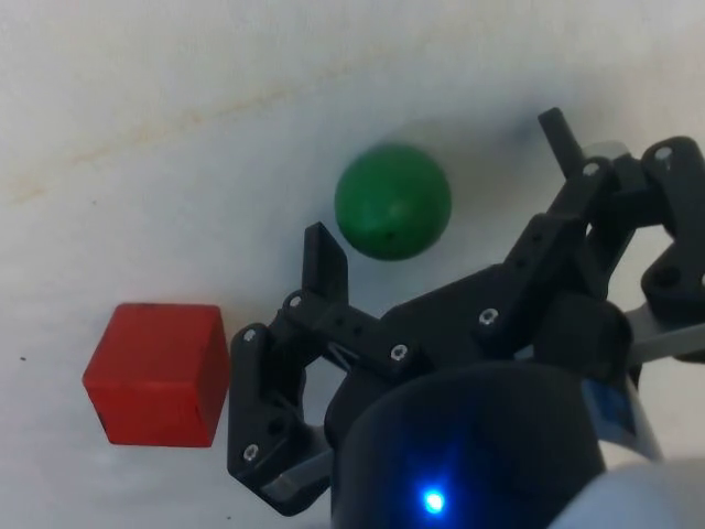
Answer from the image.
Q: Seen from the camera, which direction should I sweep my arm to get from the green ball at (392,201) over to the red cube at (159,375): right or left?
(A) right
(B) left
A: B
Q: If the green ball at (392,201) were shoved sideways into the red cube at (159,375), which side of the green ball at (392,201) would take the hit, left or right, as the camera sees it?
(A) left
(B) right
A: A
